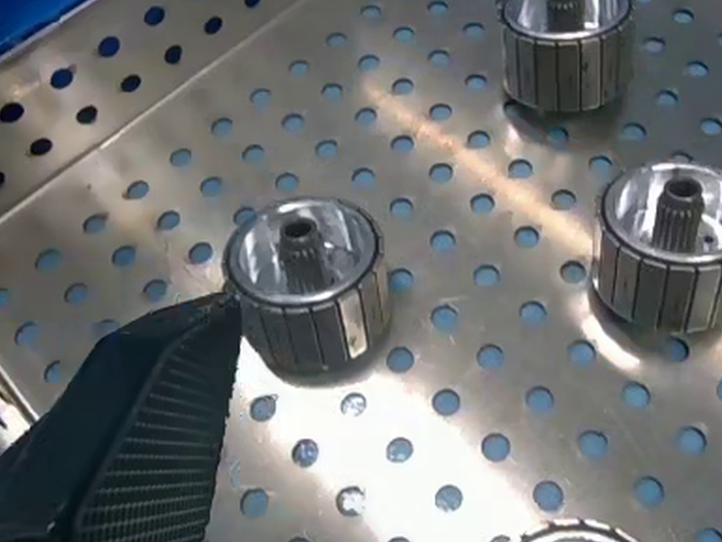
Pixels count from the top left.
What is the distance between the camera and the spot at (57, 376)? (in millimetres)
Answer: roughly 198 mm
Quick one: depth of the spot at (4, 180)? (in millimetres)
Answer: roughly 218 mm
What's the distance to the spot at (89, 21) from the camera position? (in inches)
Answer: roughly 8.1 in
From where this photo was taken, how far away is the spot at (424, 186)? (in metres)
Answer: roughly 0.214 m
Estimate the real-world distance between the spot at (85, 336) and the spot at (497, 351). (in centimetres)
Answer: roughly 10.9 cm
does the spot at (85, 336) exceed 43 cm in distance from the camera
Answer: nope
